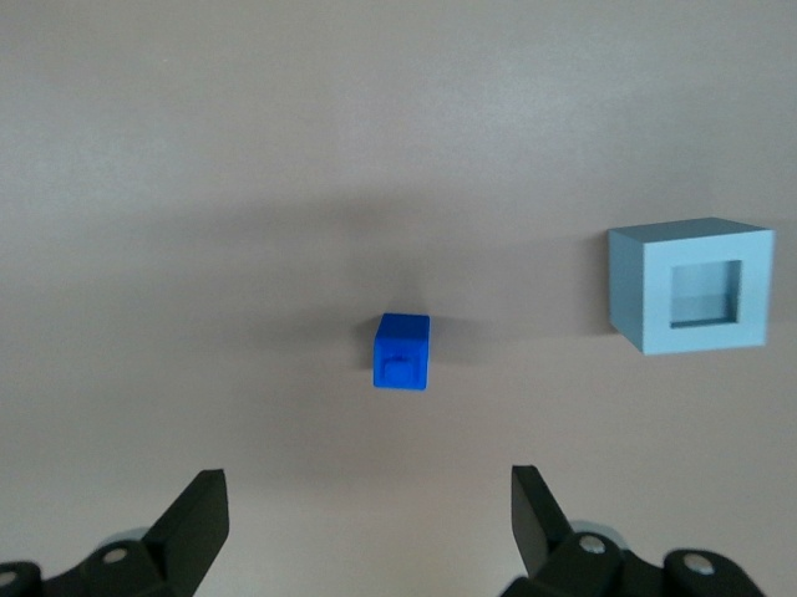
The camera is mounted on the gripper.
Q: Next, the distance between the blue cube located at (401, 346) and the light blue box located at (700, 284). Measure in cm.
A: 23.7 centimeters.
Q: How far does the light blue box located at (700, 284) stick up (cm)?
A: 8.1 centimeters.
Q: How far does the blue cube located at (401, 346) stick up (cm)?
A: 7.8 centimeters.
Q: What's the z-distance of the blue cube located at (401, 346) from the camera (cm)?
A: 39.9 centimeters.
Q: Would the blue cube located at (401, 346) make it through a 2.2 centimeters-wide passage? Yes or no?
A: No.
